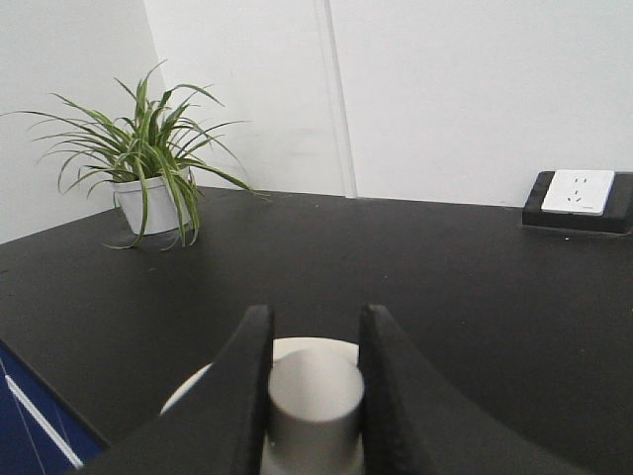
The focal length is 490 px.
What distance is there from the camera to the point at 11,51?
1261 mm

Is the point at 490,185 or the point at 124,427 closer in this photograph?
the point at 124,427

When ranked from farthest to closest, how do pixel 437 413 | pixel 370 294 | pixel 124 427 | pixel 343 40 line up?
pixel 343 40 → pixel 370 294 → pixel 124 427 → pixel 437 413

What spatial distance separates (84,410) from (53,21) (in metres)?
1.193

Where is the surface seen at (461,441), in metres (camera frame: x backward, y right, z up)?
(-0.069, 0.020, -0.030)

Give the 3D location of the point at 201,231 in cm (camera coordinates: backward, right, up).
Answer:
(-109.5, -25.7, -1.6)

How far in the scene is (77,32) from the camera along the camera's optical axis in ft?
4.497

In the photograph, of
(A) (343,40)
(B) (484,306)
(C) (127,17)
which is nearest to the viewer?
(B) (484,306)

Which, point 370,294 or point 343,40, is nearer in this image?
point 370,294

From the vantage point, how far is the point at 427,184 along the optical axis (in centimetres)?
102.1

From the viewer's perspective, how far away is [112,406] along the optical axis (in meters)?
0.514

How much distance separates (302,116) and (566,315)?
833 mm

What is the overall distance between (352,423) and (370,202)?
39.77 inches

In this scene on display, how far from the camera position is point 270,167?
1.363 m

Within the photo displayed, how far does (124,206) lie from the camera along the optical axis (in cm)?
114.1

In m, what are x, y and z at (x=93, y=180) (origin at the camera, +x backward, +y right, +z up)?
(-1.450, -0.658, 0.129)

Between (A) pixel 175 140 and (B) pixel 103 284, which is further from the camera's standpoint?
(A) pixel 175 140

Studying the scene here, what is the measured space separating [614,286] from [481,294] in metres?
0.147

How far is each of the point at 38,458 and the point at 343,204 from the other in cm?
90.7

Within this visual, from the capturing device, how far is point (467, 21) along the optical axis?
84.8cm

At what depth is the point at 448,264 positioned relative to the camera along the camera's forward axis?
703 millimetres

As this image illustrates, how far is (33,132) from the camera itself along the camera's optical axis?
1319 mm

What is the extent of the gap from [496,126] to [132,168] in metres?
0.777
